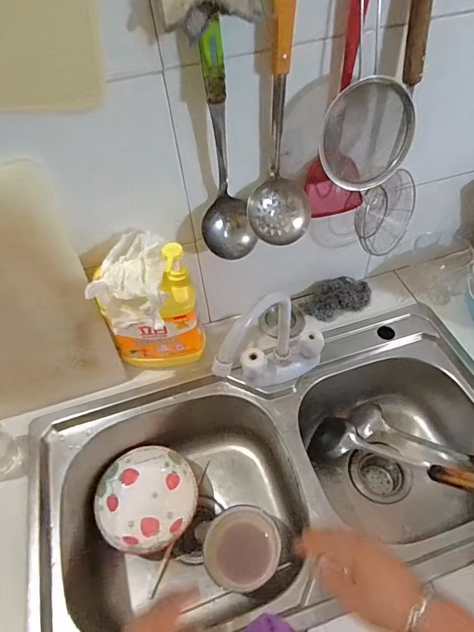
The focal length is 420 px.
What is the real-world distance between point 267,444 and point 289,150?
1.666ft

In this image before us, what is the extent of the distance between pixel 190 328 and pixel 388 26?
0.479 meters

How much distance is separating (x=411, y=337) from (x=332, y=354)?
5.64 inches

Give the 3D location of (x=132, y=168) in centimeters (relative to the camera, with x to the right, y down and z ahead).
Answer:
(-14.0, -19.8, 56.0)

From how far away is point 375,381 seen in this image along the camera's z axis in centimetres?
88.8

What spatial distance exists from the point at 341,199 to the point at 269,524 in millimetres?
529

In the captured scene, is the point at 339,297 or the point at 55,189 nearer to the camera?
the point at 55,189

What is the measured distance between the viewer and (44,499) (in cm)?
62.1

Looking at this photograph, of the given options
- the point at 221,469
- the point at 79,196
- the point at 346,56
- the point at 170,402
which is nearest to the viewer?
the point at 346,56

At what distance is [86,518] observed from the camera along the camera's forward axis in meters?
0.679

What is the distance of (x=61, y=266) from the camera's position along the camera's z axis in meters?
0.585

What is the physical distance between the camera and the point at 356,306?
78.8 centimetres

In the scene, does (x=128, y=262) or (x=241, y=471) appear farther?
(x=241, y=471)

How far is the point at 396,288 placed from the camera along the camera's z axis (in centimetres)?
82.2

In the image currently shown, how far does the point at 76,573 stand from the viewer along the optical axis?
60.3 centimetres

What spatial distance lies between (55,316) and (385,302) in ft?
1.923

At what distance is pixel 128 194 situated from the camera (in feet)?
1.921

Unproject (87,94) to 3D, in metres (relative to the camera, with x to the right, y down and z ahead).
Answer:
(-0.170, -0.253, 0.478)

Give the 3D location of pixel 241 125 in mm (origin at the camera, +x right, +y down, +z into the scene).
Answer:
(7, -311, 684)

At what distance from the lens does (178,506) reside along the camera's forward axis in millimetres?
765

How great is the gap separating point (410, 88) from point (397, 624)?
0.595 m

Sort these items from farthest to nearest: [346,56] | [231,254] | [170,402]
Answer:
[170,402]
[231,254]
[346,56]

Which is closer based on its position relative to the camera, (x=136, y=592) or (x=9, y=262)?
(x=9, y=262)
